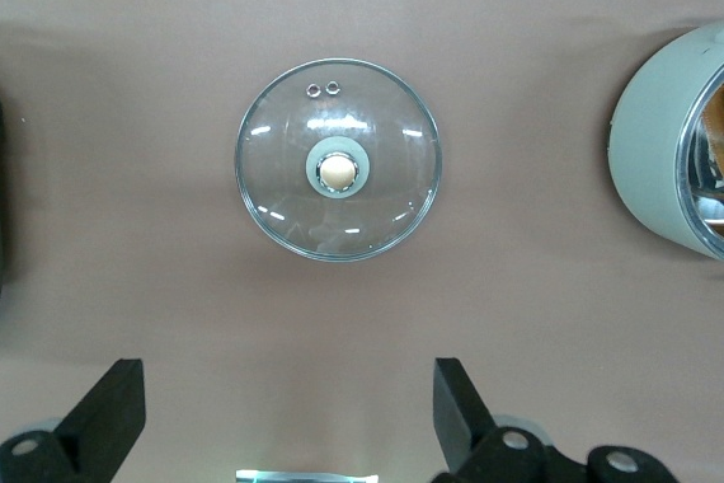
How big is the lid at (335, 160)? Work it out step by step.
Actual span: about 23.6 cm
Opposite edges: (236, 160), (441, 160)
Span in the image = 441 - 236 = 205 px
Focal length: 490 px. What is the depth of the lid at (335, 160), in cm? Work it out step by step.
Depth = focal length * actual span / span in the image = 490 * 23.6 / 205 = 56.4 cm
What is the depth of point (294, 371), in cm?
63.4
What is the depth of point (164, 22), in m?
0.544
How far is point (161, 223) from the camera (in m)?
0.595
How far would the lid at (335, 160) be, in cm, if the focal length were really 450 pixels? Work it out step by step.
Depth = focal length * actual span / span in the image = 450 * 23.6 / 205 = 51.8 cm
